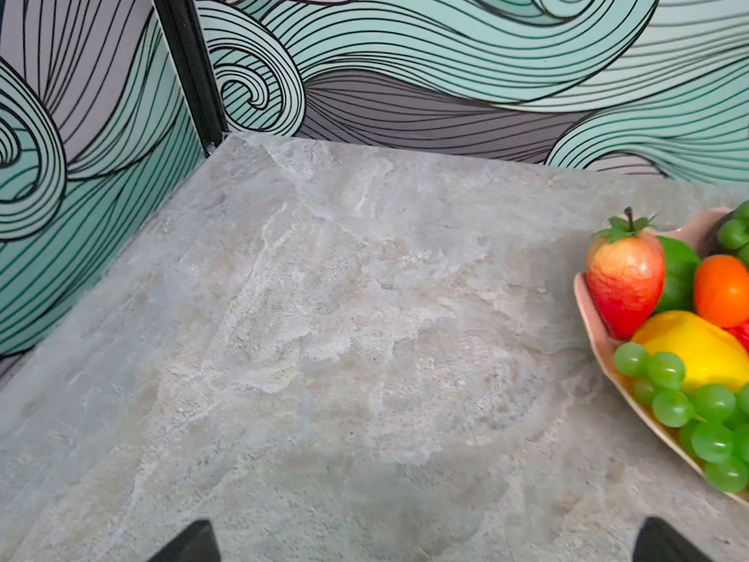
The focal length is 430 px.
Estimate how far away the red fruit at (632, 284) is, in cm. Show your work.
True span ≈ 6.1 cm
Edges: (604, 230), (650, 316)
Span in pixels = √((650 − 604)² + (316 − 230)²) = 98 px
Distance from the camera = focal length × true span / span in pixels = 430 × 6.1 / 98 = 26.8 cm
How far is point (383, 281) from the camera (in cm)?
39.1
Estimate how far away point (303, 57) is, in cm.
52.9
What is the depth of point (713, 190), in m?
0.516
